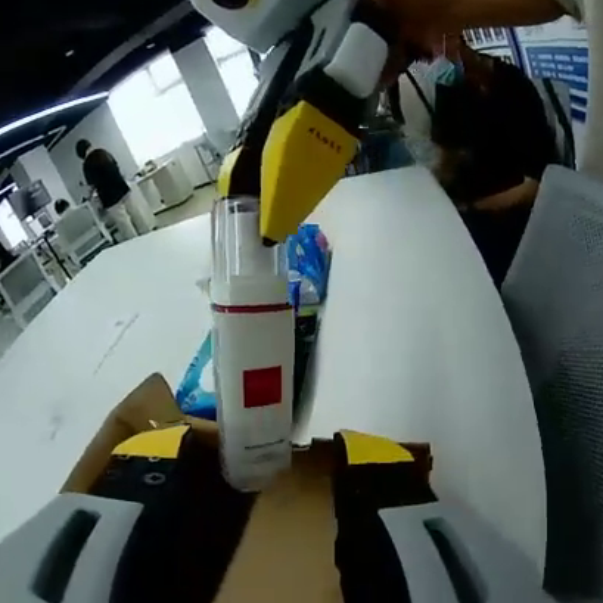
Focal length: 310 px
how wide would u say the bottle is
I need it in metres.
Approximately 0.029 m.
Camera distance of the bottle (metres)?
About 0.108 m.
